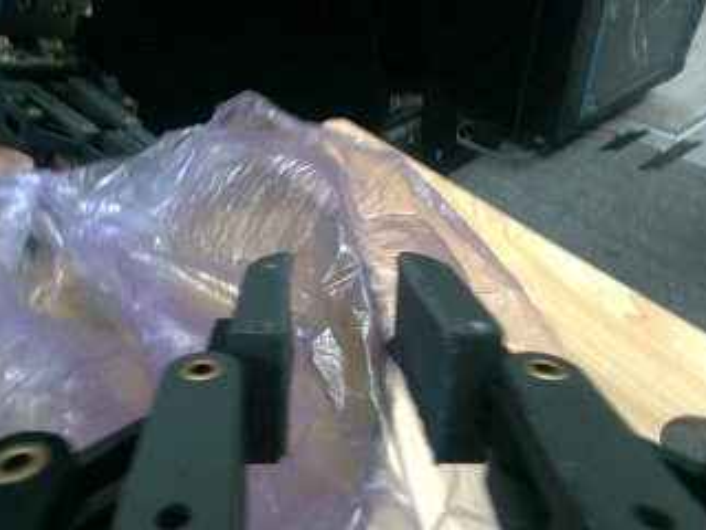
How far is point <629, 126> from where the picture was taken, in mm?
That's 1657mm.
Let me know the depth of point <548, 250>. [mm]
Point <548, 250> sits about 467mm away.
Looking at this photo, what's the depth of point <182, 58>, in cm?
It's 115.1cm away.
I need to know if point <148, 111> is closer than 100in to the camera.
yes
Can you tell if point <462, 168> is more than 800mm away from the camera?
yes
